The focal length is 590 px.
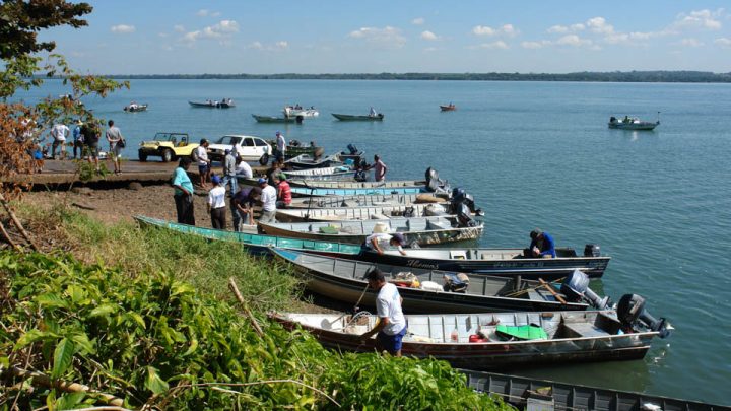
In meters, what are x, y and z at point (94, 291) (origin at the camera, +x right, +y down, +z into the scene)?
(-2.09, 0.67, 4.55)

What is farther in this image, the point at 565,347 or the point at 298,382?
the point at 565,347

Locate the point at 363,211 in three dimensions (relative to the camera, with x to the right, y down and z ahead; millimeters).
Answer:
(-56, 225, 21797)

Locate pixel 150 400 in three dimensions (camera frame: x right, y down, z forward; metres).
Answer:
(-1.52, 1.38, 4.18)

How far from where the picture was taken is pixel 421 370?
4.80 meters

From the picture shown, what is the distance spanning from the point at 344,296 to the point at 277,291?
260 cm

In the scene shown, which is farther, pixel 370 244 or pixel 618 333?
pixel 370 244

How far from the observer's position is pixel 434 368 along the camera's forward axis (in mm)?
5129

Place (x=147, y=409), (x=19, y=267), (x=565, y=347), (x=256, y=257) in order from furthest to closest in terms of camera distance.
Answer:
(x=256, y=257), (x=565, y=347), (x=19, y=267), (x=147, y=409)

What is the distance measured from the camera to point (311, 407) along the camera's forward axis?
15.6ft

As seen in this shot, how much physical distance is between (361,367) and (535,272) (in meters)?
12.6

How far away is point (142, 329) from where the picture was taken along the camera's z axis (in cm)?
450

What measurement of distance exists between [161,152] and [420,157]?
73.0 ft

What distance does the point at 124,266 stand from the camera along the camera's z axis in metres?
9.26

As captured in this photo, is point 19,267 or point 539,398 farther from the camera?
point 539,398

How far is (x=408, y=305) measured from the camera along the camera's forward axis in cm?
1380

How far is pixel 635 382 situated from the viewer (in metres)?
12.6

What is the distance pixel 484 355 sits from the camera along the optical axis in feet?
38.0

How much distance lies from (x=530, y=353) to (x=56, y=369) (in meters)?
9.87

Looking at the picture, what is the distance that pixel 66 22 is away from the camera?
12664 mm

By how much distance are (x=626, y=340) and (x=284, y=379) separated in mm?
9786

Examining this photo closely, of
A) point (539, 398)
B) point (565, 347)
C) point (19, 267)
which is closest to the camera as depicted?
point (19, 267)

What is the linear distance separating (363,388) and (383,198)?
63.4ft
